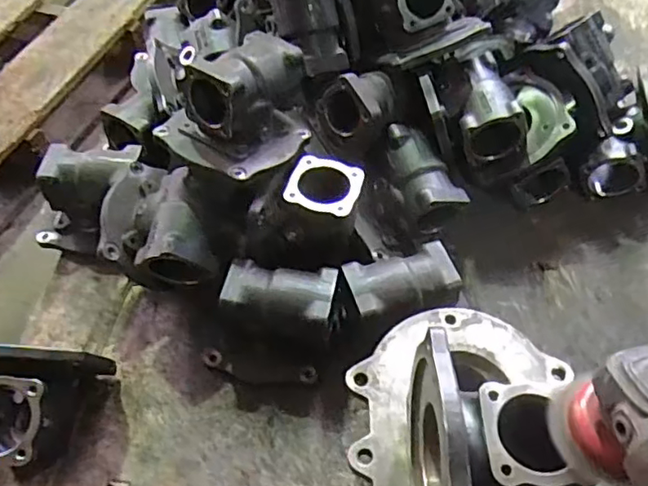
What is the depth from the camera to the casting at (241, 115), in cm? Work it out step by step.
Edges: (152, 133), (311, 133)
True size across the view ≈ 18.2 cm
Apparent size = 311 - 152 = 159 px
Focal length ≈ 610 px
Distance = focal length · true size / apparent size = 610 · 18.2 / 159 = 69.8 cm
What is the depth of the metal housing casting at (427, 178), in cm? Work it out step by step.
Edges: (388, 127), (453, 215)
True size across the view ≈ 13.6 cm
Apparent size = √((453 - 388)² + (215 - 127)²) = 109 px
Distance = focal length · true size / apparent size = 610 · 13.6 / 109 = 76.1 cm
